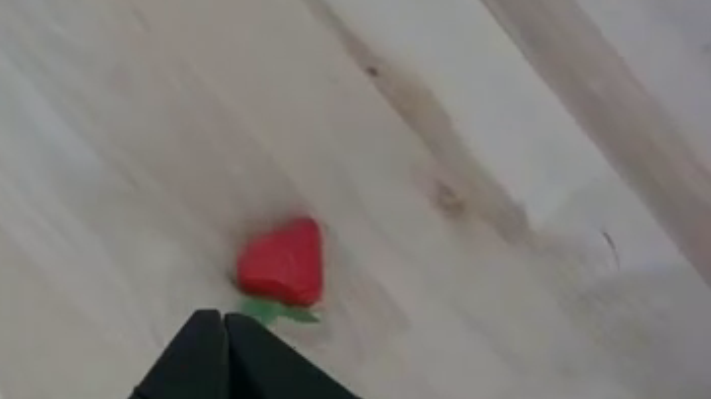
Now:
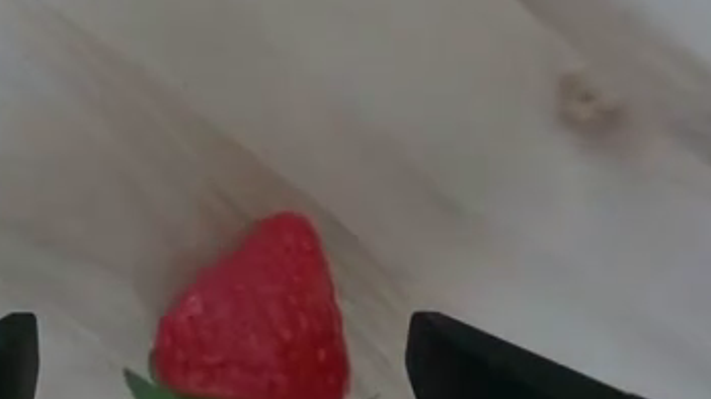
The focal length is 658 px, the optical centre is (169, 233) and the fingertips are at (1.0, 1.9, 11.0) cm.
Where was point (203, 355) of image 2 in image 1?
[263, 272]
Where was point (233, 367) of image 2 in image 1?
[275, 273]
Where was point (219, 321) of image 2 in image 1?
[271, 258]
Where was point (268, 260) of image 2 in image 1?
[296, 236]
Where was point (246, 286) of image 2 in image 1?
[286, 240]
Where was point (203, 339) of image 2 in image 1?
[263, 266]
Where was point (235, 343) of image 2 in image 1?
[278, 262]
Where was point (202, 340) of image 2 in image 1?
[262, 266]
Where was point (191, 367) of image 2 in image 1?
[258, 278]
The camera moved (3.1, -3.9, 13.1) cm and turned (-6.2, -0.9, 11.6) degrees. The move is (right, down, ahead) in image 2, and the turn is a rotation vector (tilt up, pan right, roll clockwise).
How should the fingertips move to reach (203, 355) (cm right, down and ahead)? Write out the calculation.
Same point in image 1: (263, 272)
Lens distortion: small
With the camera's turn undone = (263, 272) rotated by (6.2, 0.9, -11.6) degrees = (272, 180)
Shift in y = 180 - 355 = -175 px
Pixels from centre = 180 - 233 = -53 px
Depth = (focal length · move down - pixels from centre · move ahead) / shift = (658 · (-3.9) - (-53) · 13.1) / (-175) = (-2566.2 - (-694.3)) / (-175) = -1871.9 / (-175) = 10.7 cm
Right of the camera = (x - centre x) · depth / focal length = (203 - 169) · 10.7 / 658 = 0.6 cm
Down from the camera = (y - centre y) · depth / focal length = (355 - 233) · 10.7 / 658 = 2.0 cm
From the fingertips = (right, down, depth) - fingertips = (0.6, 2.0, 10.7) - (1.0, 1.9, 11.0) = (-0.4, 0.1, -0.3) cm
Between the fingers? yes
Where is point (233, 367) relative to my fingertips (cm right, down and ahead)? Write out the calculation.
Same point in image 1: (275, 273)
Lens distortion: small
With the camera's turn undone = (275, 273) rotated by (6.2, 0.9, -11.6) degrees = (284, 179)
Shift in y = 179 - 367 = -188 px
Pixels from centre = 179 - 233 = -54 px
Depth = (focal length · move down - pixels from centre · move ahead) / shift = (658 · (-3.9) - (-54) · 13.1) / (-188) = (-2566.2 - (-707.4)) / (-188) = -1858.8 / (-188) = 9.9 cm
Right of the camera = (x - centre x) · depth / focal length = (233 - 169) · 9.9 / 658 = 1.0 cm
Down from the camera = (y - centre y) · depth / focal length = (367 - 233) · 9.9 / 658 = 2.0 cm
From the fingertips = (right, down, depth) - fingertips = (1.0, 2.0, 9.9) - (1.0, 1.9, 11.0) = (0.0, 0.1, -1.1) cm
Between the fingers? yes
